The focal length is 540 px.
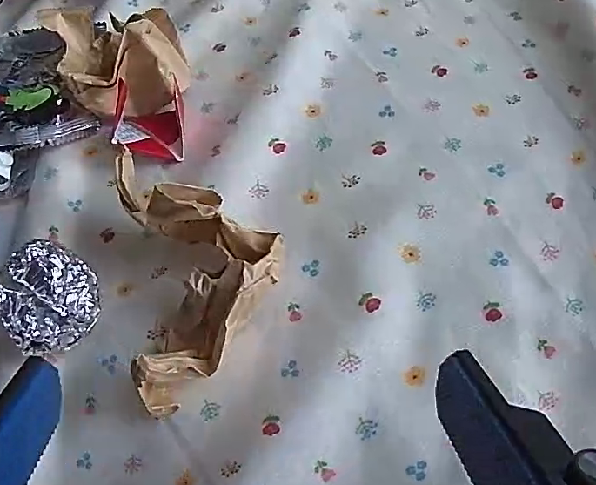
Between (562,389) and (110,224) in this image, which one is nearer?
(562,389)

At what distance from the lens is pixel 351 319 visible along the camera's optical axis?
7.68 inches

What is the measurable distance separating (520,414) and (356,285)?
0.116 meters

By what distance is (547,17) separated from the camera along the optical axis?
0.805 feet

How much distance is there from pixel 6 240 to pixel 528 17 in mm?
302

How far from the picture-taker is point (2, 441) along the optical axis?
0.081 meters

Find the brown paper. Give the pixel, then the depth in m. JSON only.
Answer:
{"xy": [212, 285], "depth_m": 0.187}

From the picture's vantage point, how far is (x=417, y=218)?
0.212 metres

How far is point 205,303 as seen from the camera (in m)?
0.186

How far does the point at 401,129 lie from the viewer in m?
0.235

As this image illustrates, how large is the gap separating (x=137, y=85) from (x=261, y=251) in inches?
4.96

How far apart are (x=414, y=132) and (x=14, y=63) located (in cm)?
21.9

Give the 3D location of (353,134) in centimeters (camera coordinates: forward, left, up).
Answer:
(23.8, -2.6, 4.8)

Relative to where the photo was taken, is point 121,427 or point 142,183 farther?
point 142,183

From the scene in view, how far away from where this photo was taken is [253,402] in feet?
0.611

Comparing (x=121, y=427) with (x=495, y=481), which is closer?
(x=495, y=481)

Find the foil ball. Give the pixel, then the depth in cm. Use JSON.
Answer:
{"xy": [49, 302], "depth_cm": 18.9}

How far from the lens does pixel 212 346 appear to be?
181 mm

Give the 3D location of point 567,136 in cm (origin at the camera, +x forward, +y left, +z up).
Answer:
(21.7, -12.3, 4.6)
